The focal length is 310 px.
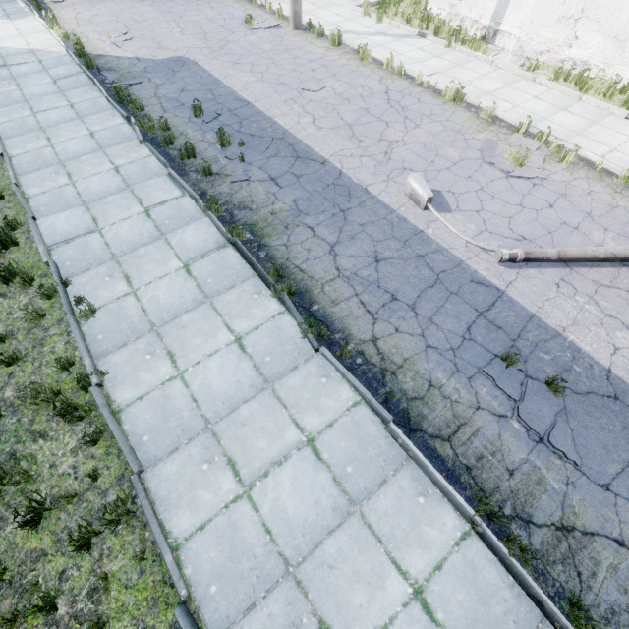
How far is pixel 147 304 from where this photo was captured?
5.58m

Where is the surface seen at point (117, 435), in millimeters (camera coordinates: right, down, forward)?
(-2658, 1637, 4242)

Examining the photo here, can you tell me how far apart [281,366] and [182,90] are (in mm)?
10131

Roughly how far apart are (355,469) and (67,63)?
1589 centimetres

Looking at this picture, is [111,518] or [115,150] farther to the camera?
[115,150]

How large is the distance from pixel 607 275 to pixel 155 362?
27.5 ft

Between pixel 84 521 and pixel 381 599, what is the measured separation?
11.9ft

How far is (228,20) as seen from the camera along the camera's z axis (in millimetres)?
13719

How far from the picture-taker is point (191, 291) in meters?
5.74

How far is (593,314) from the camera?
18.2ft

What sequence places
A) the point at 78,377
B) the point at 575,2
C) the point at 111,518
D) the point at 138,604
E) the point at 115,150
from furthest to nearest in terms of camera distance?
the point at 575,2
the point at 115,150
the point at 78,377
the point at 111,518
the point at 138,604

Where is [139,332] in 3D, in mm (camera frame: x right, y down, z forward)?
(-2937, 304, 5266)

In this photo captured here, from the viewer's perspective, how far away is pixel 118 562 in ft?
11.9

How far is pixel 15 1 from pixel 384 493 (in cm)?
2510

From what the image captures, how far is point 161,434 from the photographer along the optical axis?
4.39 m

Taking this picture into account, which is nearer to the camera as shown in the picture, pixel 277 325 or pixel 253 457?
pixel 253 457

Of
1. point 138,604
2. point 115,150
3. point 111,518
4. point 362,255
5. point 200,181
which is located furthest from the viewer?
point 115,150

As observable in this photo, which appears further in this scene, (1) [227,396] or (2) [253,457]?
(1) [227,396]

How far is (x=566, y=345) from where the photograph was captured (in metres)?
5.23

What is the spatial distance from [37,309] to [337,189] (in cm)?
628

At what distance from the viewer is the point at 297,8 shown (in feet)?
41.2

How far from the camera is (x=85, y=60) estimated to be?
10.6 m

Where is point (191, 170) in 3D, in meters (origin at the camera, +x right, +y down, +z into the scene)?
(-3.04, -3.55, 7.75)
